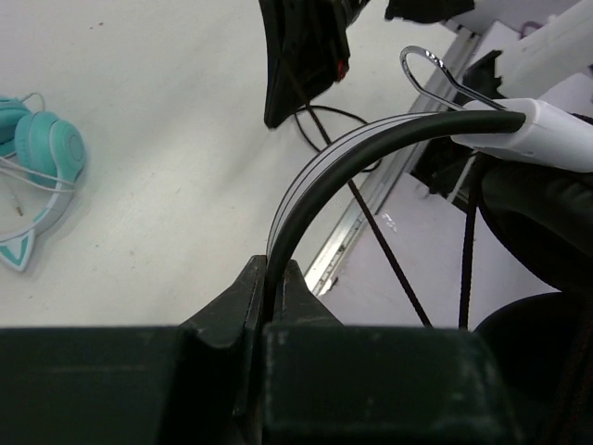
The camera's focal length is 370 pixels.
Q1. In three-dimensional space, how far apart are pixel (x=521, y=206) and pixel (x=195, y=30) in cm?
A1. 59.4

Q2. Please estimate how far pixel (x=404, y=265) lies from pixel (x=69, y=139). (in cm)
A2. 47.1

Q3. Camera-to-pixel (x=404, y=265) range in cm?
A3. 52.0

